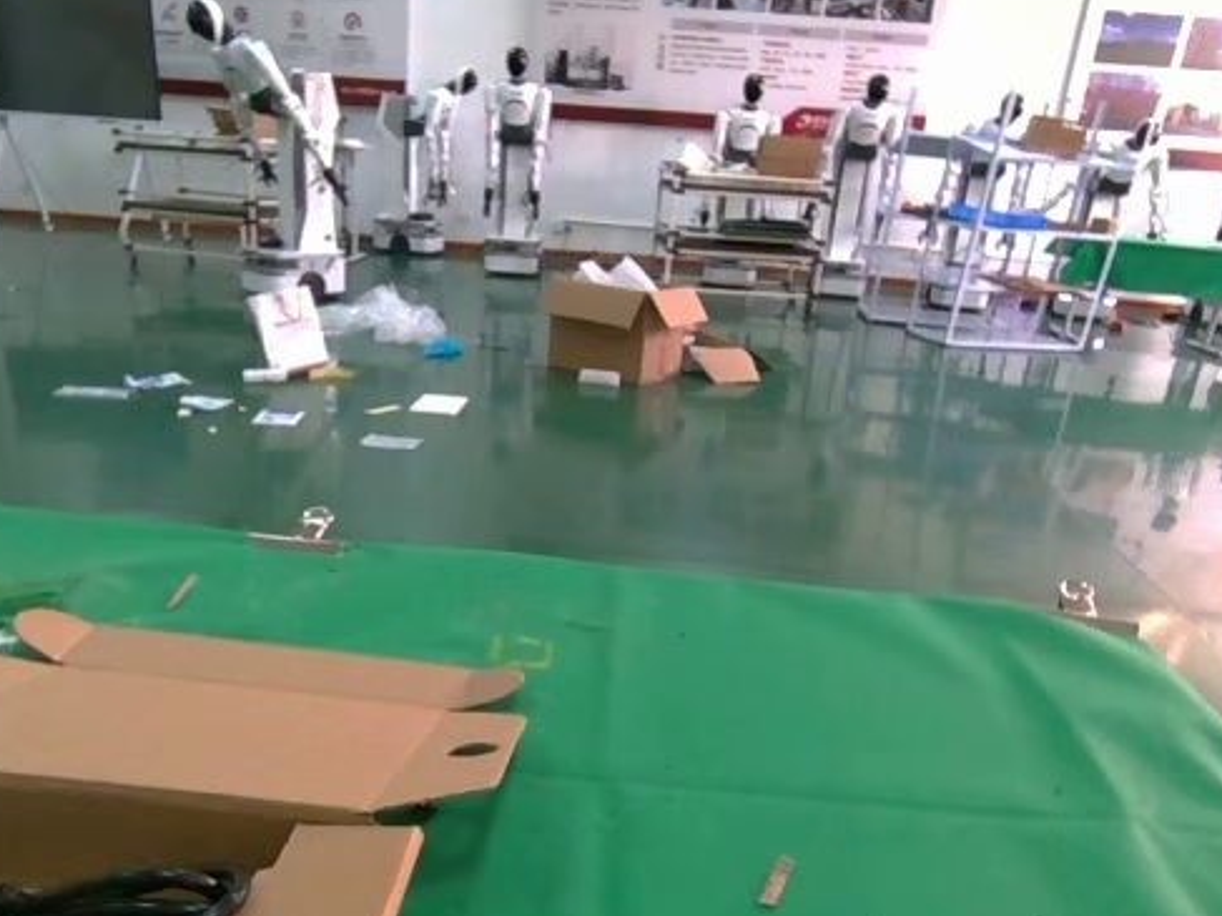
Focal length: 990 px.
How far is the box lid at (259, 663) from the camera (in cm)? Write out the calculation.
Real size ≈ 29.5 cm
Endpoints: (19, 633), (510, 695)
Size in pixels = √((510 − 19)² + (695 − 633)²) = 495 px
Depth = focal length × real size / size in pixels = 990 × 29.5 / 495 = 59.0 cm
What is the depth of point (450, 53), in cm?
534.0
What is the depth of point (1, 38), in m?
5.273
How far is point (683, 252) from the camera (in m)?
5.169
